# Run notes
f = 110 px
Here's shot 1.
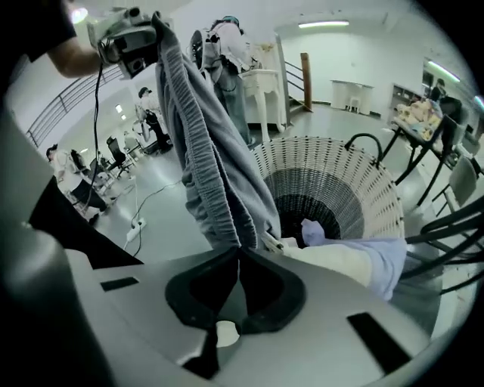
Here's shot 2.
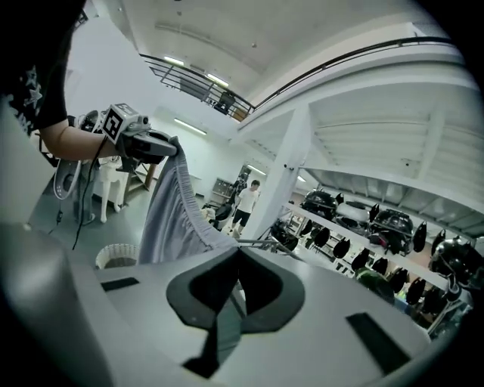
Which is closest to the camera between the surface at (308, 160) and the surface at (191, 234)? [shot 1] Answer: I'd say the surface at (308, 160).
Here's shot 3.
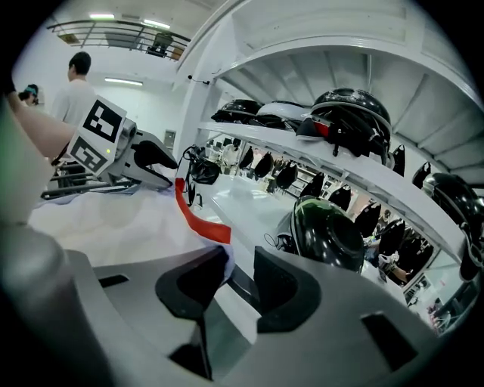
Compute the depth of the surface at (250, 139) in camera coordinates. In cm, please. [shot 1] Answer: 122.3 centimetres from the camera.
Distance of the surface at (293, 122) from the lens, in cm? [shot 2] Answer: That's 119.7 centimetres.
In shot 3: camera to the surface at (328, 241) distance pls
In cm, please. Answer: It's about 28.9 centimetres away.
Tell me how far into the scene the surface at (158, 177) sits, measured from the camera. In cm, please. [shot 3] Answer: Roughly 18.3 centimetres.
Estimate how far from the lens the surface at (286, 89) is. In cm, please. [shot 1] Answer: Depth: 111.6 centimetres.
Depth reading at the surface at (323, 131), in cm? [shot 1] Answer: Depth: 122.0 centimetres.
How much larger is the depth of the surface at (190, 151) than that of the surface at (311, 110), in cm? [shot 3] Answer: Approximately 46.5 centimetres.
